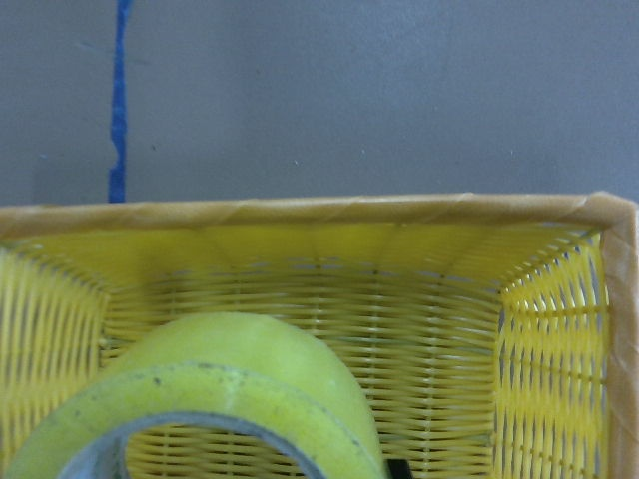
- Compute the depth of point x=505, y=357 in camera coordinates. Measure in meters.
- Somewhere near 0.235 m.
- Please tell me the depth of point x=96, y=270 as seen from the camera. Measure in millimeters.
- About 233 mm.
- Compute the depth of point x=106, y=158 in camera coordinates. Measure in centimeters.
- The depth is 26.9 cm.
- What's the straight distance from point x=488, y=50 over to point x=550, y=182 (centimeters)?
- 8.1 cm
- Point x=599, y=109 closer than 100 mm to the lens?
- Nope
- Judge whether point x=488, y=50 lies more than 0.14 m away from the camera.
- Yep
